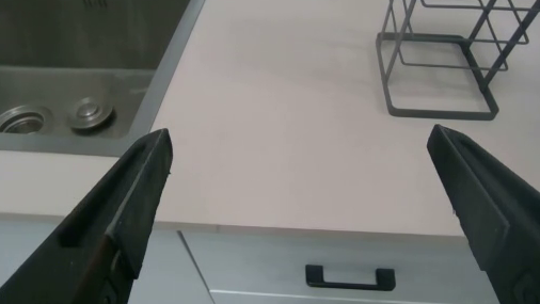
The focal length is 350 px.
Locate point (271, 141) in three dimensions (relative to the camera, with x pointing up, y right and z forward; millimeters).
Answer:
(10, 1, 325)

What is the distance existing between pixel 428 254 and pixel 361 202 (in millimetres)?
107

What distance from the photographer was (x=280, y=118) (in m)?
0.34

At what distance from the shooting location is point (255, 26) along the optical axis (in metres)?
0.45

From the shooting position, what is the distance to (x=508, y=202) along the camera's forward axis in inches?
3.40

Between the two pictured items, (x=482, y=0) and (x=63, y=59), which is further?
(x=63, y=59)

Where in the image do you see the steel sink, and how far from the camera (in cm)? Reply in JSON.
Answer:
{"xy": [63, 32], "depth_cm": 61.5}

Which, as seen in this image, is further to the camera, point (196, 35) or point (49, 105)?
point (49, 105)

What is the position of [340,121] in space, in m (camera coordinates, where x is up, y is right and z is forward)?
(0.031, 0.070, 0.341)

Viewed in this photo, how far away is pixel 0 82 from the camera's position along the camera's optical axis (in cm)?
64.5

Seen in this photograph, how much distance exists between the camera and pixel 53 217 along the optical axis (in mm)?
281

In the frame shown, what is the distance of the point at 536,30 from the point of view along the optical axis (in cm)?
45.2

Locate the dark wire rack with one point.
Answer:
(438, 65)

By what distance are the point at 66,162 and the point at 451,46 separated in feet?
1.46

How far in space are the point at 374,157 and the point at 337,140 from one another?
37 mm

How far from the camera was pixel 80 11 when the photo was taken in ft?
1.92

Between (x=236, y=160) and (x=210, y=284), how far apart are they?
0.19m

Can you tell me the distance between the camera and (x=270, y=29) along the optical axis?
44.9 cm

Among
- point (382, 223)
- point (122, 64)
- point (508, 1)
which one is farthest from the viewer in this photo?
point (122, 64)
